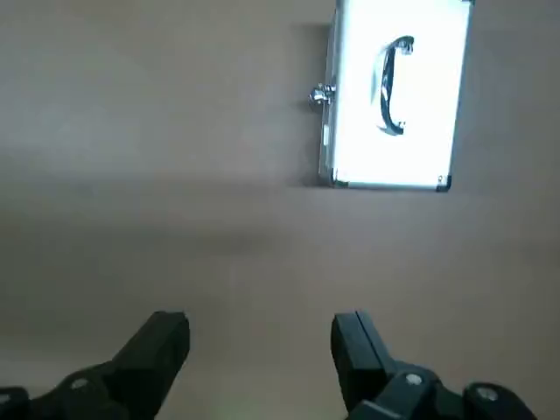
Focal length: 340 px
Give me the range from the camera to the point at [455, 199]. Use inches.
23 inches
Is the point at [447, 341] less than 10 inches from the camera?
no
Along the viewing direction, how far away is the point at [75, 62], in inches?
22 inches
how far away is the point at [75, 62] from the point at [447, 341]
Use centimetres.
83 centimetres
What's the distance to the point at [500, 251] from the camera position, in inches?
24 inches
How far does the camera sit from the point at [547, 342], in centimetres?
63 centimetres
